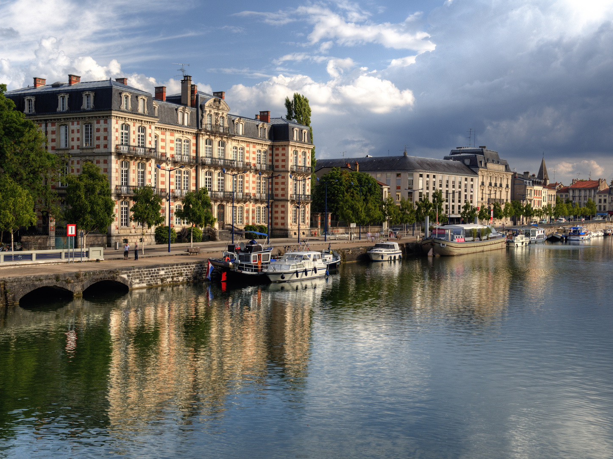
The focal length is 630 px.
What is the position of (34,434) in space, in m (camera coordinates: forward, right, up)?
(20.16, -8.78, -6.65)

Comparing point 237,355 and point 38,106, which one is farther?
point 38,106

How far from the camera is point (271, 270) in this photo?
183 ft

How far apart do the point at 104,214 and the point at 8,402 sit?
37419mm

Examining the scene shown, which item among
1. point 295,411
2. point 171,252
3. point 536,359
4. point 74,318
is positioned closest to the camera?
point 295,411

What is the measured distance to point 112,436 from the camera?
794 inches

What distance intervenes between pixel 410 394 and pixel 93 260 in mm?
35389

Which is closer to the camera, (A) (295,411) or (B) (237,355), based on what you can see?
(A) (295,411)

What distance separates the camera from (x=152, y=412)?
22.3 metres

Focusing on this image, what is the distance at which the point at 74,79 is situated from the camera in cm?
7390

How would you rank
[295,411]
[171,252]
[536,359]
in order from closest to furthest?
[295,411], [536,359], [171,252]

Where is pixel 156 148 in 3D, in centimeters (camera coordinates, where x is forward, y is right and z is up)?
(7545, -1816, 984)

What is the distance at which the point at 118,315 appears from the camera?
129 ft

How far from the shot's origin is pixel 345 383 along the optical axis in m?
26.1

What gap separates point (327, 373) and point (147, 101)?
5352cm

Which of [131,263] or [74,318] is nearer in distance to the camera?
[74,318]

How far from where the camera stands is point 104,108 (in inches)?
2679

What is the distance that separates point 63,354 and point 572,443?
22.4m

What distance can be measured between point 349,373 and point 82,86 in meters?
56.0

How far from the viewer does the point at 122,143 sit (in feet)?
228

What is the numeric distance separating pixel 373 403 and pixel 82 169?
168 ft

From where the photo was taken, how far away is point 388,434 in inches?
818

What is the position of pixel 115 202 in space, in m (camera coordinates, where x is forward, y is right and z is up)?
(63.48, -19.44, 2.70)
